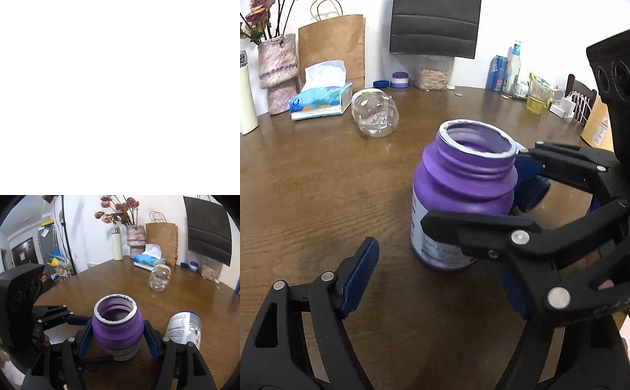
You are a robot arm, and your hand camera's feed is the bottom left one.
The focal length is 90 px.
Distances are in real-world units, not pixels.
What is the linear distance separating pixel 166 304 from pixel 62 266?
1.887m

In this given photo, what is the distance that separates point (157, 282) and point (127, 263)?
302 mm

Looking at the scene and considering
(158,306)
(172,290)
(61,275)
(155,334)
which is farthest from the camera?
(61,275)

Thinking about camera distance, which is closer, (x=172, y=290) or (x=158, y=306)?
(x=158, y=306)

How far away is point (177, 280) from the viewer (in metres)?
0.313

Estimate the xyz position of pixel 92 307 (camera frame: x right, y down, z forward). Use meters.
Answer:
(-0.070, 0.030, 0.237)

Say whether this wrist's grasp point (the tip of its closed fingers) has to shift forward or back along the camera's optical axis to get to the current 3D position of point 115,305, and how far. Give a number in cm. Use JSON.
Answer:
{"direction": "back", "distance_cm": 2.1}

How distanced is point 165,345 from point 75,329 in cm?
18.4

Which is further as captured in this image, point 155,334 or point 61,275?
point 61,275

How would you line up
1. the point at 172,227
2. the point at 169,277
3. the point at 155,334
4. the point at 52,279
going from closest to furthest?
the point at 155,334
the point at 169,277
the point at 172,227
the point at 52,279

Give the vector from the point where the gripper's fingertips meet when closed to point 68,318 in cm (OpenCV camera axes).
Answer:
(-8.4, 0.0, 0.4)

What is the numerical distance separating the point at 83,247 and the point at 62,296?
1.122 metres

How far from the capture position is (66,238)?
62.7 cm

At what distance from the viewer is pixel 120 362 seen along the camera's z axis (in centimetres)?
12.1

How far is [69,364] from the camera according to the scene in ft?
0.143

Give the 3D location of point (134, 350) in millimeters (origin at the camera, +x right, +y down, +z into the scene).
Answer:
(19, 67, 99)

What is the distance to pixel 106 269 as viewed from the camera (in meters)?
0.470

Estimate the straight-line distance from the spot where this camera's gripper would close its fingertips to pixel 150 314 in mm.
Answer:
98

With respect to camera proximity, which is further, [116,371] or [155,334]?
[116,371]

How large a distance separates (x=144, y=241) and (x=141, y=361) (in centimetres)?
61.3

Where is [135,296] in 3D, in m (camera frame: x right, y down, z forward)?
(0.047, -0.001, 0.258)

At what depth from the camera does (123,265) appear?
49.3 cm

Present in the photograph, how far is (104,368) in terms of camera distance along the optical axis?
11.5cm

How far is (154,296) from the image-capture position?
0.248 metres

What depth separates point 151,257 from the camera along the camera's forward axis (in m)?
0.383

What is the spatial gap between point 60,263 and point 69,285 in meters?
1.669

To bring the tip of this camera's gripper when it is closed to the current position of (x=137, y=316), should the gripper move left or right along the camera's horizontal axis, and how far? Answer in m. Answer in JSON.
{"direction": "right", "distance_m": 0.017}
